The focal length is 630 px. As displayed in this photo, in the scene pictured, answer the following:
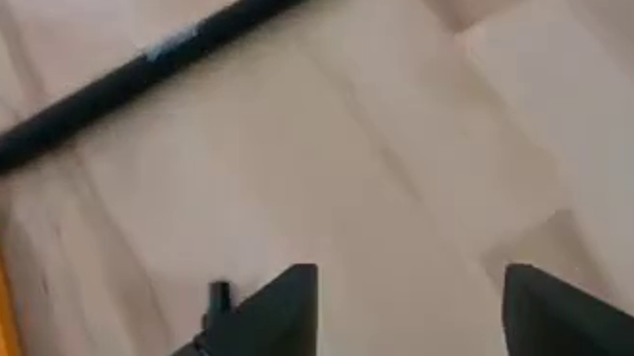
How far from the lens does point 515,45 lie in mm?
207

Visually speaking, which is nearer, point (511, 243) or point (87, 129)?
point (511, 243)

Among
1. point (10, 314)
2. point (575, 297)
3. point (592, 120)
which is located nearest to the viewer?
point (575, 297)

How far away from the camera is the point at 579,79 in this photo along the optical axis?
0.200 meters

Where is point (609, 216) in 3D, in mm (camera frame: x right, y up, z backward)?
(87, -11, -178)

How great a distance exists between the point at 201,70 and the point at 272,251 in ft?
0.221

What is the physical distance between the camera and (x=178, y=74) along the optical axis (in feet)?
0.676

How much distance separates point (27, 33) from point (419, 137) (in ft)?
0.441

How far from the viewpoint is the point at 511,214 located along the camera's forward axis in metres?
0.180

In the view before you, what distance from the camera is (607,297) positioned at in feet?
0.549

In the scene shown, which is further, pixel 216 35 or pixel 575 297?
pixel 216 35

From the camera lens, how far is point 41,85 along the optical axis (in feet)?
0.676

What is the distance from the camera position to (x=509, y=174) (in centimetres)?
18.5

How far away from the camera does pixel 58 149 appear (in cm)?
19.5

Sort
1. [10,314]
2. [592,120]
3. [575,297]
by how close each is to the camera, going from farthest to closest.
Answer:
[592,120] → [10,314] → [575,297]

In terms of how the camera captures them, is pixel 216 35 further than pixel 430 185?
Yes

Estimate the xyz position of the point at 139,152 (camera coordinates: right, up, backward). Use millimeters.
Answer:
(-53, 7, -193)

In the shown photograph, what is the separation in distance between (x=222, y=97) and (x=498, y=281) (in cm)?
10.2

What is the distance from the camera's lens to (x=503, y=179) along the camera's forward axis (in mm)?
185

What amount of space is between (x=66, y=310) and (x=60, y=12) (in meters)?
0.105

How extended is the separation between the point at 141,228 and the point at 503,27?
134 mm

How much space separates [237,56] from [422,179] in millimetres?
74

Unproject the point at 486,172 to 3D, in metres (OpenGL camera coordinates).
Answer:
(0.052, 0.002, -0.186)
